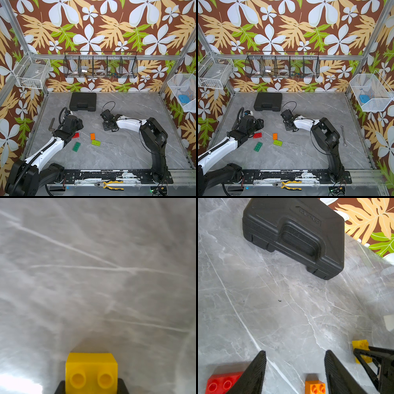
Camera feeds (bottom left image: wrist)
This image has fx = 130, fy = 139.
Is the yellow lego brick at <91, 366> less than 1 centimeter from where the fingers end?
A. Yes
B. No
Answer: B.
